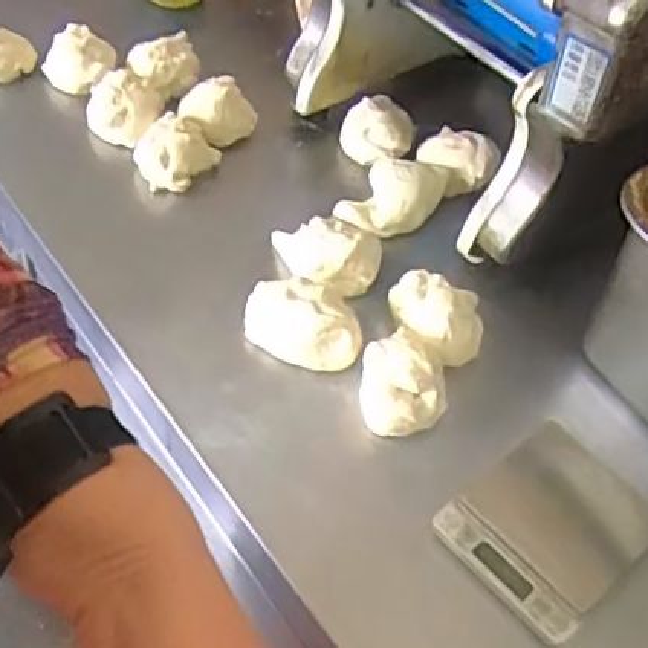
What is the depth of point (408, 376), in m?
0.594
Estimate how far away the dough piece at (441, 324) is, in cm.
65.4
